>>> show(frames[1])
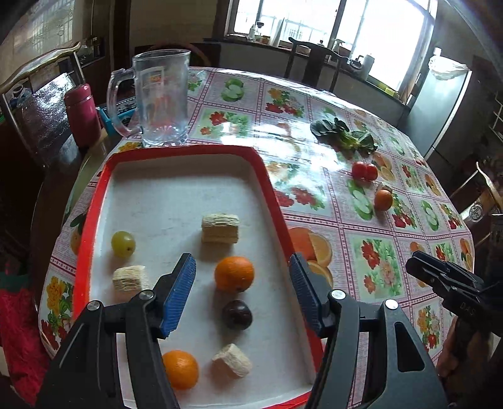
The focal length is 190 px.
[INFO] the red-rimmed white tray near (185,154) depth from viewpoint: 24.9 cm
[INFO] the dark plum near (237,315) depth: 13.7 cm
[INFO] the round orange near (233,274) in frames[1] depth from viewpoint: 15.0 cm
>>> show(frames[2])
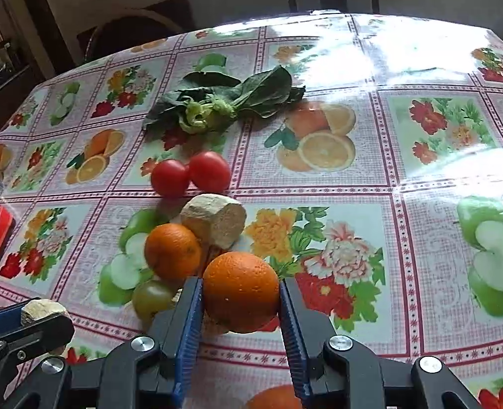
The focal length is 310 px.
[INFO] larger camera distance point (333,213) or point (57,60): point (57,60)
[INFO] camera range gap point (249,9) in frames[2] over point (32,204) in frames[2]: 97.7 cm
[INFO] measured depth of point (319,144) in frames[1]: 35.5 cm
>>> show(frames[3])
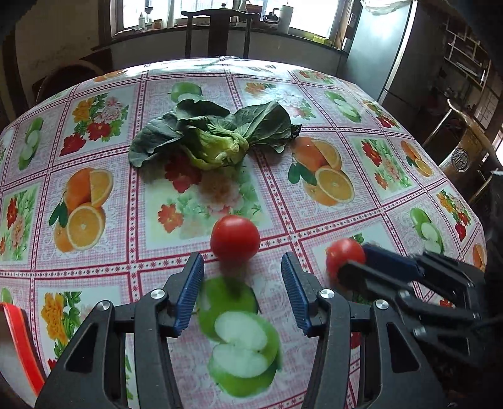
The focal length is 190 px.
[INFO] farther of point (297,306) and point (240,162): point (240,162)
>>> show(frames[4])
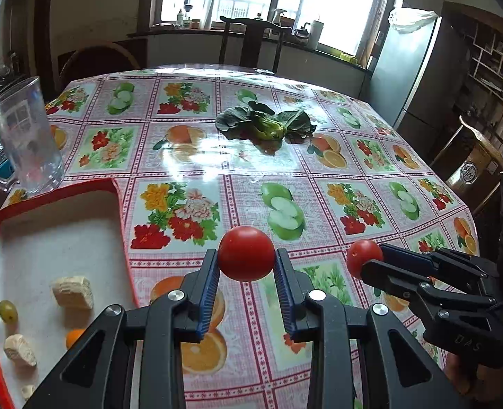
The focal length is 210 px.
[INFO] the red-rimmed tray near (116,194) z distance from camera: 19.5 cm
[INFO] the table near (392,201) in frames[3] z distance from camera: 18.5 cm
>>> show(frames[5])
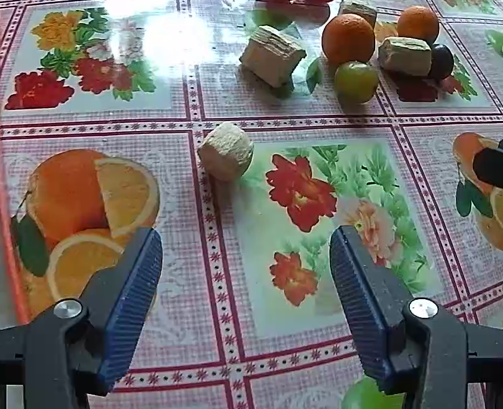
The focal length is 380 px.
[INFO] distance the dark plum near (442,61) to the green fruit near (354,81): 9.1 cm
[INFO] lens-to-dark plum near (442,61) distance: 24.2 cm
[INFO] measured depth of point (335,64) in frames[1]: 107.6 cm
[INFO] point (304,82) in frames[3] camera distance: 27.6 cm
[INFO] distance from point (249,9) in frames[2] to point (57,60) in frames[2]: 118.4 cm
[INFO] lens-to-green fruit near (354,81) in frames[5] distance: 21.1 cm
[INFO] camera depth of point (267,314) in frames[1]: 16.0 cm
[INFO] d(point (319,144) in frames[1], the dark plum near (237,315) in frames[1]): 34.2 cm
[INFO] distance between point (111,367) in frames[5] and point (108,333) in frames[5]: 0.8 cm
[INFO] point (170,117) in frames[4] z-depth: 32.1 cm
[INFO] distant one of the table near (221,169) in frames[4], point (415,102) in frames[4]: point (415,102) in frames[4]
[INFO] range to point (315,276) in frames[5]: 17.1 cm
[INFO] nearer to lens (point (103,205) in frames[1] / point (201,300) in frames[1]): point (201,300) in frames[1]
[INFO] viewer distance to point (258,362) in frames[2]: 14.5 cm
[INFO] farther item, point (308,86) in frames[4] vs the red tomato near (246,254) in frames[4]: point (308,86) in frames[4]
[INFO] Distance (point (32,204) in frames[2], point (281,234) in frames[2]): 29.4 cm
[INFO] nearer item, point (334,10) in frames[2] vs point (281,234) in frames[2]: point (281,234) in frames[2]
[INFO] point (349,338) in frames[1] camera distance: 4.8 cm
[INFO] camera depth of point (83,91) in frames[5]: 19.2 cm
